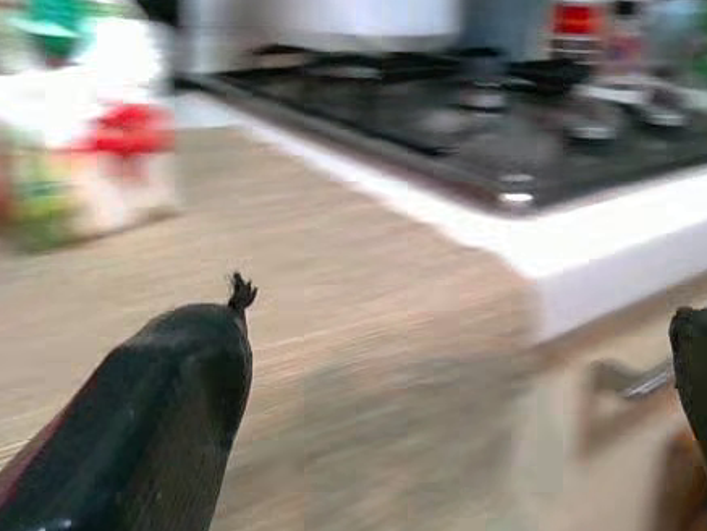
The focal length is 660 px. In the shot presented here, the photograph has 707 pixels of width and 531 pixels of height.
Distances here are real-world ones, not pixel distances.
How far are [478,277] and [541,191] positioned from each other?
0.317ft

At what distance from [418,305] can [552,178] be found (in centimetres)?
14.4

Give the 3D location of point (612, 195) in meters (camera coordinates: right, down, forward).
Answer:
(0.140, -0.038, 0.347)

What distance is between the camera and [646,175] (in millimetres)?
365

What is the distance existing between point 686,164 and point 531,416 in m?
0.192

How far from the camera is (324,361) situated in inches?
8.05

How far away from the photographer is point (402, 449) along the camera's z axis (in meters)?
0.233

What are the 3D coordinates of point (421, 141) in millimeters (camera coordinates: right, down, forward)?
(41, -75, 400)

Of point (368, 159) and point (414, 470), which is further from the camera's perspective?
point (368, 159)

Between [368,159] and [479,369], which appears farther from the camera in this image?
[368,159]

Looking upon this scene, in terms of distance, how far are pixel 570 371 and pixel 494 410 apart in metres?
0.086

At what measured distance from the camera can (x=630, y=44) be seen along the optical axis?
73.5 centimetres

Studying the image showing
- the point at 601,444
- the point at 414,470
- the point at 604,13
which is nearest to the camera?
the point at 414,470

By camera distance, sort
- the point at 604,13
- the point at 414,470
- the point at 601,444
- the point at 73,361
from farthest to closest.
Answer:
the point at 604,13 > the point at 601,444 > the point at 414,470 > the point at 73,361

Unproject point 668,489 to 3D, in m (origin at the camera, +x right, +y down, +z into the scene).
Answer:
(0.221, 0.157, 0.446)

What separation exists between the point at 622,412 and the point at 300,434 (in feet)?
0.801

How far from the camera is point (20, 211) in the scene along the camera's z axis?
0.859ft

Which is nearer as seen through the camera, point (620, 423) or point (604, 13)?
point (620, 423)

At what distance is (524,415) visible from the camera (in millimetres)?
317

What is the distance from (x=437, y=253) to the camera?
27.0 centimetres

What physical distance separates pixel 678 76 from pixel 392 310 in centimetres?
70.1

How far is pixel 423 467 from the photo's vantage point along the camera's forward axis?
0.244 metres

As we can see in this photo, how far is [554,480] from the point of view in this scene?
1.165ft
